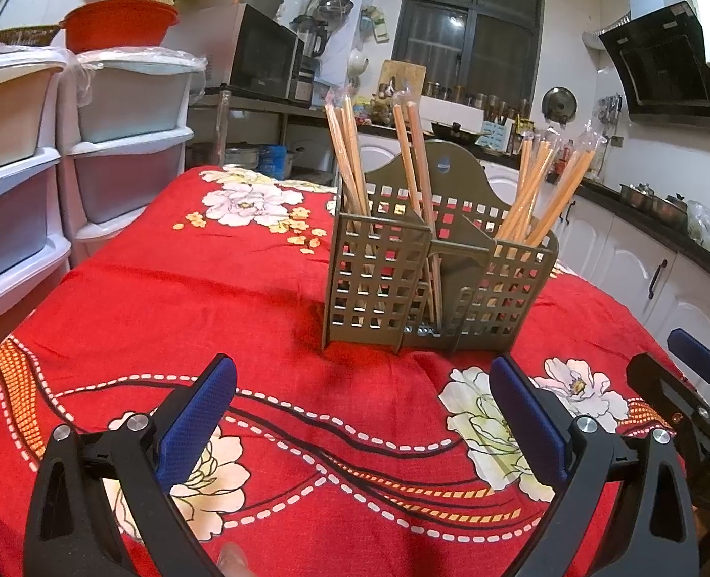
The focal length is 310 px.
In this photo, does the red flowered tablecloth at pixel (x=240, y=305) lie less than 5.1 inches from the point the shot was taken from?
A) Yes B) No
B
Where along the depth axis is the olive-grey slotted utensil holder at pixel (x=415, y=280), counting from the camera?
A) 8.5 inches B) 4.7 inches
A
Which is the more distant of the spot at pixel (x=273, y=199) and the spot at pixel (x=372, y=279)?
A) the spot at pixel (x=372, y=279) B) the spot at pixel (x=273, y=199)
B
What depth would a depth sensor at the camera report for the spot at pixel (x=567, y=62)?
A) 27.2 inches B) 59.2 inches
B
